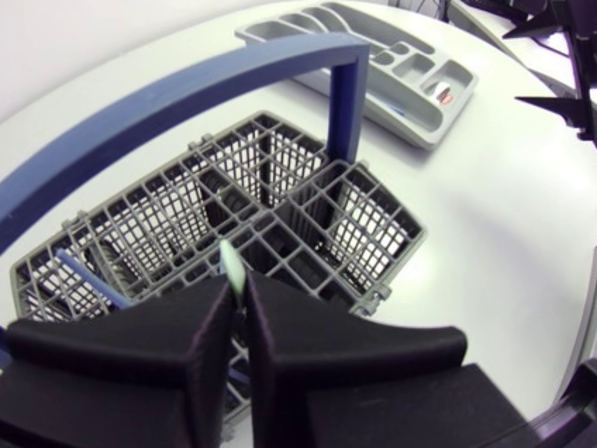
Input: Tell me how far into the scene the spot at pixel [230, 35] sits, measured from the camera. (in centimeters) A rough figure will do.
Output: 55cm
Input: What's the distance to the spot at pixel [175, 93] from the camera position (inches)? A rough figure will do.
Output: 3in
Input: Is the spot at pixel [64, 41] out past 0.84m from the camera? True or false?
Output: false
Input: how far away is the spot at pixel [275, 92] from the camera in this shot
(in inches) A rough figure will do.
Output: 17in
